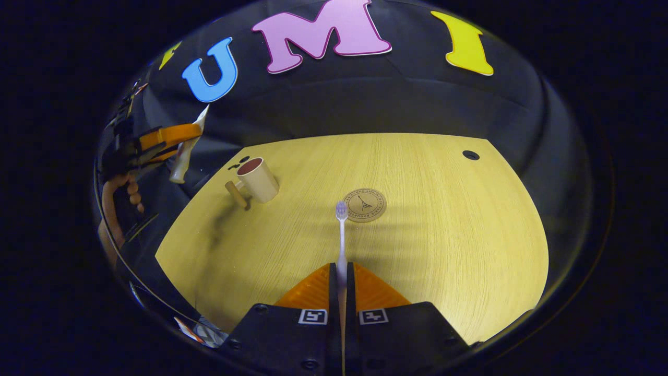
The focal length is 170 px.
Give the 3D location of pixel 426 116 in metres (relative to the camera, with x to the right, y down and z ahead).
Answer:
(0.283, -0.270, 0.420)

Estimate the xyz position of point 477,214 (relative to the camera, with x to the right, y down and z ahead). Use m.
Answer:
(0.278, 0.049, 0.240)

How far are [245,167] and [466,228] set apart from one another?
50.4cm

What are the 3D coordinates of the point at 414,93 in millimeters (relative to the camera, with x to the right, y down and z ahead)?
(225, -322, 363)

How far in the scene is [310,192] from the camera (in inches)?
15.14

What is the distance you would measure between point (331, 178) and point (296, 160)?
16.8 cm

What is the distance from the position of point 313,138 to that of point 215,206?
1.465 ft

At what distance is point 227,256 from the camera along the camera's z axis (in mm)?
289

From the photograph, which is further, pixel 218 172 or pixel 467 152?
pixel 218 172

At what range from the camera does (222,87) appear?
15.18 inches

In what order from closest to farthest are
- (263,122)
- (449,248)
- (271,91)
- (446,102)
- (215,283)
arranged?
1. (449,248)
2. (215,283)
3. (446,102)
4. (271,91)
5. (263,122)

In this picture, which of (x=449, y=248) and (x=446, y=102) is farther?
(x=446, y=102)

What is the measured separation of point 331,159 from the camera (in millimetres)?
470

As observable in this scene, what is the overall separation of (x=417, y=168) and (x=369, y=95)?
0.908 ft

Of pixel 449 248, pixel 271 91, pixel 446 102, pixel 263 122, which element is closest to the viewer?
pixel 449 248

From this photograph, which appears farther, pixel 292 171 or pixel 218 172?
pixel 218 172

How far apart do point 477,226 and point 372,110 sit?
45.3 centimetres

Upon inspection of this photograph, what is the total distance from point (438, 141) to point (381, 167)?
24.3 centimetres

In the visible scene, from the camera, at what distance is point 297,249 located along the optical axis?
0.919 feet

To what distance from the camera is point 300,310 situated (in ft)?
0.201

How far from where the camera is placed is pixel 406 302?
0.069 meters

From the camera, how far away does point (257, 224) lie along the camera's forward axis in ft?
1.132

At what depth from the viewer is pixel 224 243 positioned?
31.8 centimetres
